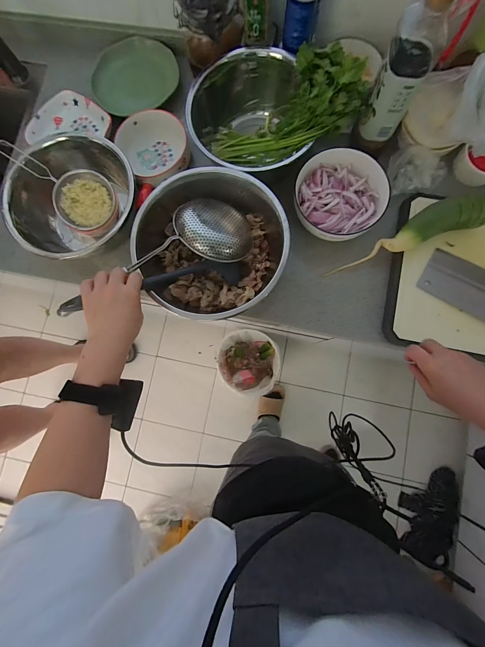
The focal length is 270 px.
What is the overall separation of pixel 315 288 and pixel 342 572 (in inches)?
17.17

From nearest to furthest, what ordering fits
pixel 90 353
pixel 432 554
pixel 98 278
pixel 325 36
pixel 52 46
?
1. pixel 90 353
2. pixel 98 278
3. pixel 325 36
4. pixel 52 46
5. pixel 432 554

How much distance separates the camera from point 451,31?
447 mm

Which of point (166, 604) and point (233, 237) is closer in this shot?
point (166, 604)

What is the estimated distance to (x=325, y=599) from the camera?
20.1 cm

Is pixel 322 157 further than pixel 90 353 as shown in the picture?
Yes

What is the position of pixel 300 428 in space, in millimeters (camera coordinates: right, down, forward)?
(267, 484, 1268)

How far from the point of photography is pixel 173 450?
4.152 ft

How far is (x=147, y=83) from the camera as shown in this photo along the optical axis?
2.071 ft

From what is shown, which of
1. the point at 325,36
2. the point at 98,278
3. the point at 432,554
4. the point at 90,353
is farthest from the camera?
the point at 432,554

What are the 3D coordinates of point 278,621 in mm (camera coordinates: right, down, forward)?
(24, 200, 184)

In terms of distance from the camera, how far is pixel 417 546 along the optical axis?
109.1 centimetres

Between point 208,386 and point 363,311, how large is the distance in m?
0.904

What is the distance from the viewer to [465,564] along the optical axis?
3.266 ft

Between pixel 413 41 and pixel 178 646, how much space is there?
68.4 centimetres

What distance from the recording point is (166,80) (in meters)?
0.624

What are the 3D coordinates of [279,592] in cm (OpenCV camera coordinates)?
(2.7, 20.1, 20.6)

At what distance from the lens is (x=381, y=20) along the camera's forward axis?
1.642 ft

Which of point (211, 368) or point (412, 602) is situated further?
point (211, 368)

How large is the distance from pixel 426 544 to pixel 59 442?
1.427 meters

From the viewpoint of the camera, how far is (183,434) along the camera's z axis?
1.278m

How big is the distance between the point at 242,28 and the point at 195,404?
1.243m

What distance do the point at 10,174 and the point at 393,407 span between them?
146.7 cm
